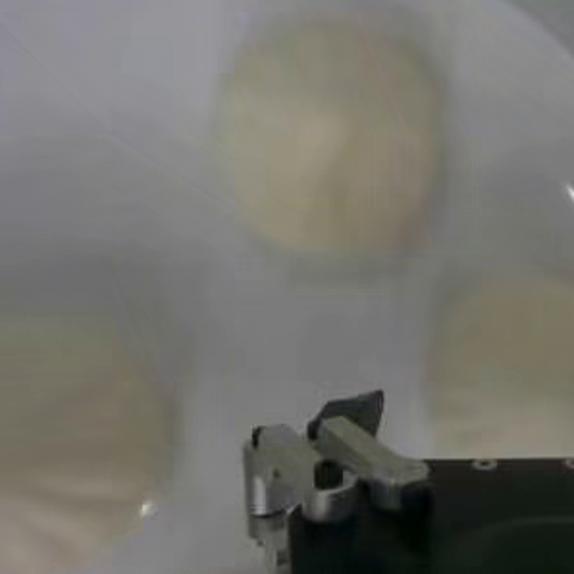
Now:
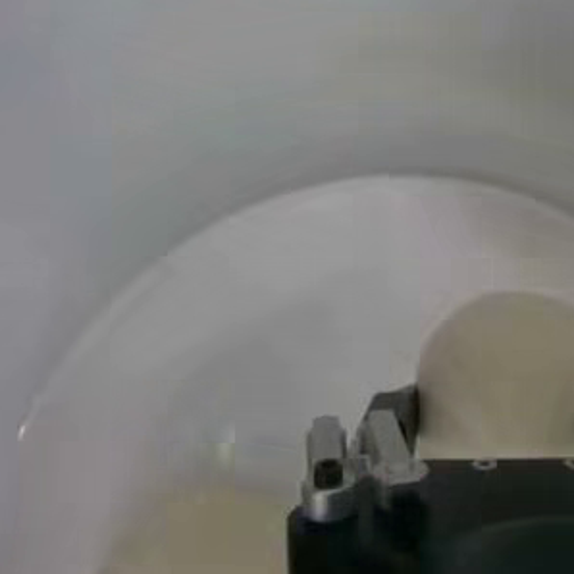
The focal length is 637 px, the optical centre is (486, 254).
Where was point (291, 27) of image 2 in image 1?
out of view
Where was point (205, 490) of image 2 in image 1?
[18, 328]
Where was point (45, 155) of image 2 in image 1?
out of view
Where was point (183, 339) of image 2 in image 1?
out of view
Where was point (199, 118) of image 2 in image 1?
out of view
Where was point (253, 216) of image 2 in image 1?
out of view
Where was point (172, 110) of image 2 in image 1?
out of view
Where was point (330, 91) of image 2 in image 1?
out of view
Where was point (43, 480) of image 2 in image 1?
out of view
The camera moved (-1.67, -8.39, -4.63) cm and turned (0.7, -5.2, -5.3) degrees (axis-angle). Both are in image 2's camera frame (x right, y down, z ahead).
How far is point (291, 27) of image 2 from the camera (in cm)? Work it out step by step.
In image 1: out of view, so can't triangulate
Depth by eye ≈ 27.4 cm
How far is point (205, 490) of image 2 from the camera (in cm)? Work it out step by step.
In image 1: (18, 328)
Lens distortion: too large to triangulate
Depth by eye ≈ 26.0 cm
